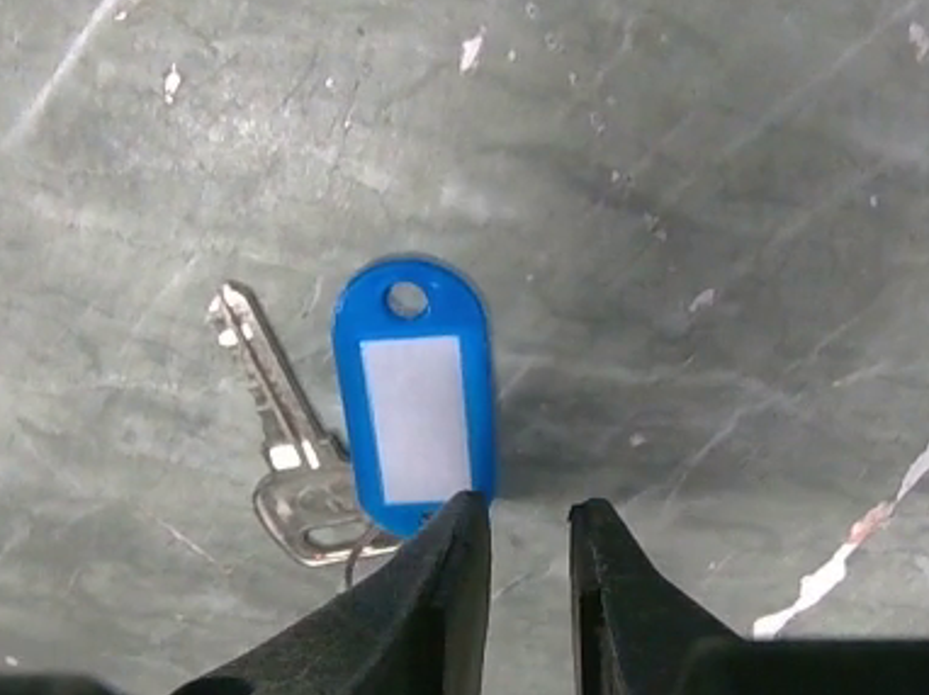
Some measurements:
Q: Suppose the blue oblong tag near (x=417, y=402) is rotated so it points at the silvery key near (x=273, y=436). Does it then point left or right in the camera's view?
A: Left.
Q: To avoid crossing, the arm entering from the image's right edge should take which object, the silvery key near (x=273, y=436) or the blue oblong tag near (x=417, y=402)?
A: The blue oblong tag.
